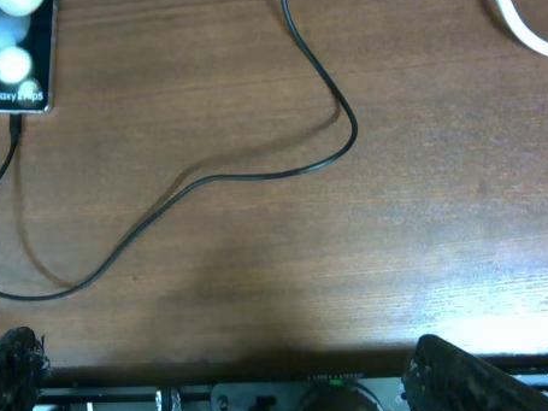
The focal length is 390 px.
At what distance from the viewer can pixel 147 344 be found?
0.339m

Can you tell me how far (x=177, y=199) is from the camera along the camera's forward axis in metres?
0.341

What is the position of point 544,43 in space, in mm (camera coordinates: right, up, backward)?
(207, 124, -325)

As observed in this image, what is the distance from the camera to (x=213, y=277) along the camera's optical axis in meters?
0.340

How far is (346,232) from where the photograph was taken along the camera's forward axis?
1.109 ft

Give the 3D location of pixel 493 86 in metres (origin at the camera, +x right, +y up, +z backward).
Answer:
(0.176, 0.097, -0.337)

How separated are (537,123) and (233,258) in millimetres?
269

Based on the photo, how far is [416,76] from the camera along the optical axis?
1.111 feet

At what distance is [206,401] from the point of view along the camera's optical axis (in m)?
0.322

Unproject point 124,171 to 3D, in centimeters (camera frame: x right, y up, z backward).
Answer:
(-13.6, 3.1, -34.3)

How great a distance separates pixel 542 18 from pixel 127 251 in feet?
1.294

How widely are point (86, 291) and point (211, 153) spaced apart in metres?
0.171

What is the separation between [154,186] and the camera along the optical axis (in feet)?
1.121

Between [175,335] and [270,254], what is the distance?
0.365 feet

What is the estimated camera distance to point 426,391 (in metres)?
0.093

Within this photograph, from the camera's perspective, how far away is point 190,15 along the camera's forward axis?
34.4 cm

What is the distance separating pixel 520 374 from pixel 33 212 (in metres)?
0.435

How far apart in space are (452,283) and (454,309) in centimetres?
2.1
